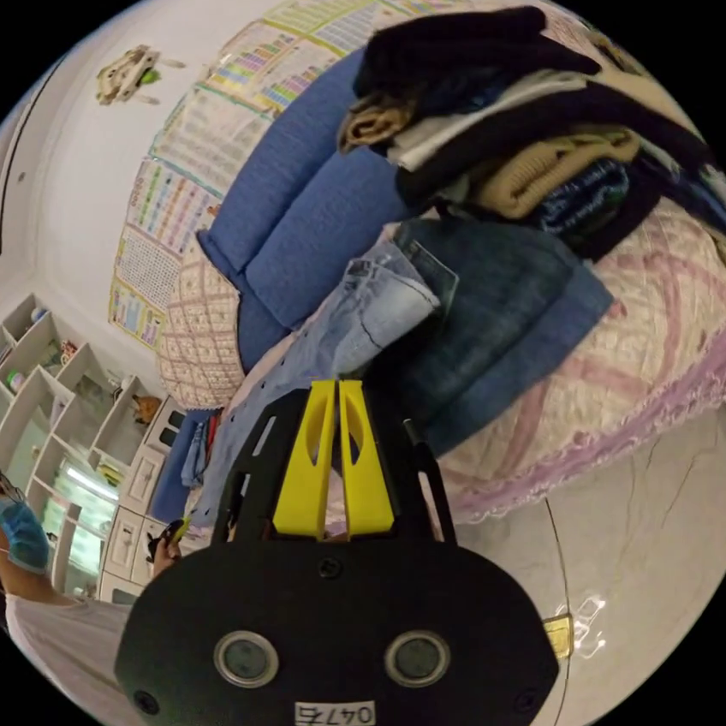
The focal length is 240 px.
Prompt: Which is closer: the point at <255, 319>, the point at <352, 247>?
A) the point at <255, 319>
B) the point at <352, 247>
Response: B

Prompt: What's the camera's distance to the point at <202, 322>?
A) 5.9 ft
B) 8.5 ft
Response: A

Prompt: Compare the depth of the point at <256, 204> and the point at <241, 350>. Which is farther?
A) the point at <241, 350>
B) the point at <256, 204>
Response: A

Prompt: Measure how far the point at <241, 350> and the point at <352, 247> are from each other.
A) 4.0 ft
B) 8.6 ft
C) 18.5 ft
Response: A

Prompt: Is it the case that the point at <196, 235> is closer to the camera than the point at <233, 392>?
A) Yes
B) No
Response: A

